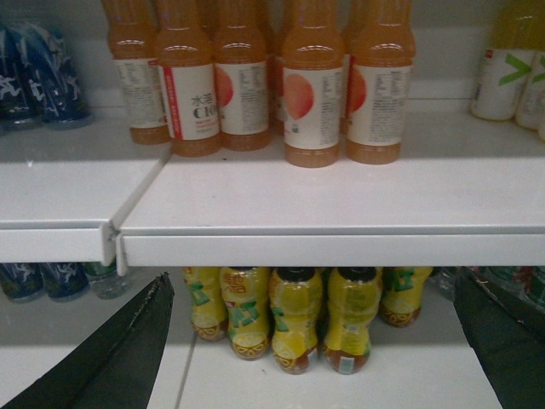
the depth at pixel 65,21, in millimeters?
495
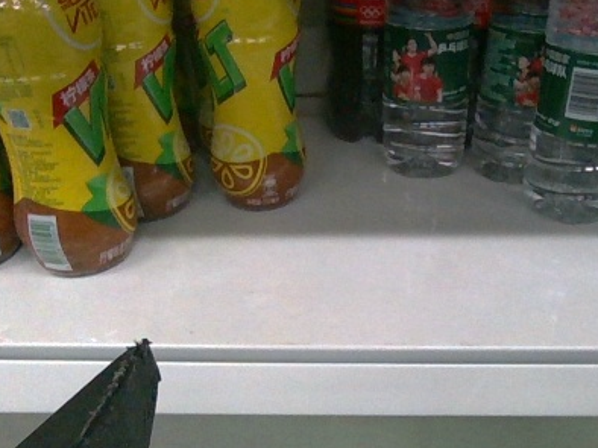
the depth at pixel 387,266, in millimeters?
375
